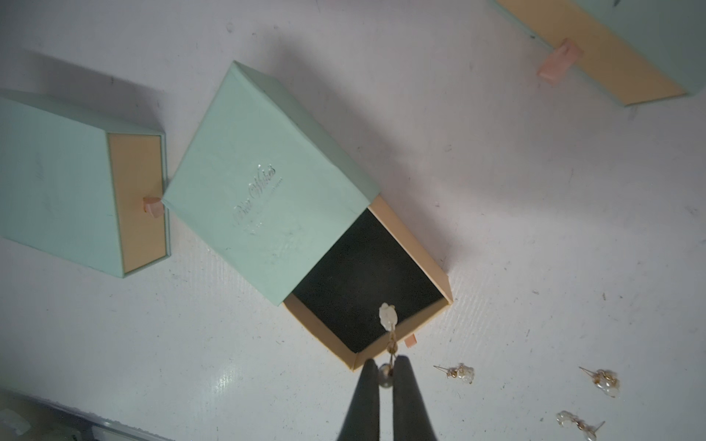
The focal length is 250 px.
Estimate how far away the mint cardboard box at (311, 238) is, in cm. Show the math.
Physical size ~ 17.1 cm
Edge pixels: (201, 122), (405, 337)
Size in pixels = sqrt((405 - 201)**2 + (337 - 122)**2) = 296 px
Depth = focal length * physical size / size in pixels = 250 * 17.1 / 296 = 14.4 cm
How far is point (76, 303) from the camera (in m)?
0.233
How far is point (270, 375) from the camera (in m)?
0.223
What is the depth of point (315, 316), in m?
0.187
